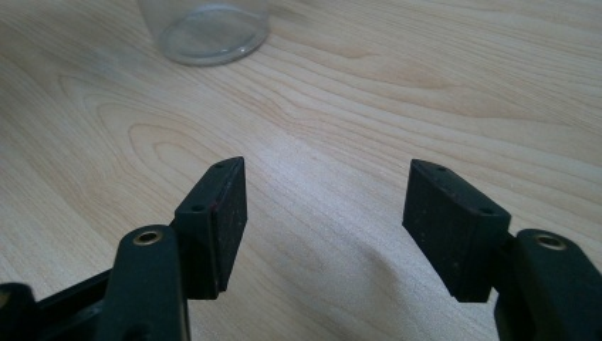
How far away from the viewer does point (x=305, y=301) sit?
11.1 cm.
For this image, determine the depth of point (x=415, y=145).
Looks like 15.1 cm.
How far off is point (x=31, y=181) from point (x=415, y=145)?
About 18.5 cm.
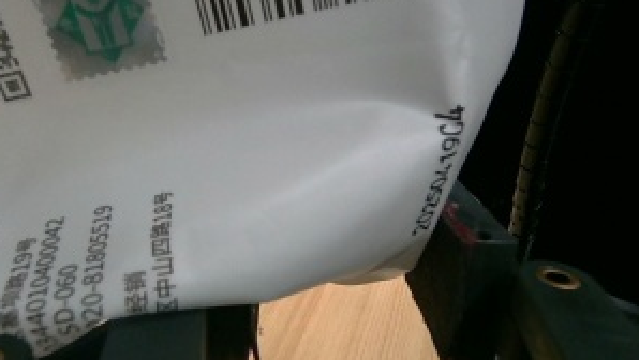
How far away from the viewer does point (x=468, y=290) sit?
7.5 cm.
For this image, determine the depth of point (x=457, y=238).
Looks like 7.5 cm.
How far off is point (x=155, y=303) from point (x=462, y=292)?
About 4.7 cm.
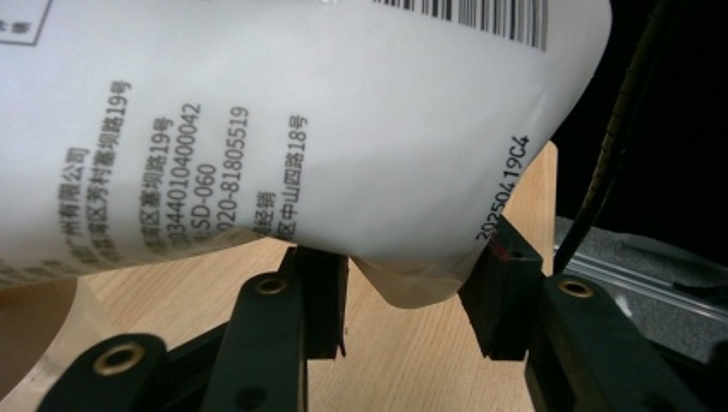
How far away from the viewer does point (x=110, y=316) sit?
17.4 cm.
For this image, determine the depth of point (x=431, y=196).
Looks like 6.2 cm.
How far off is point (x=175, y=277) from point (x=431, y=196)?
About 17.7 cm.
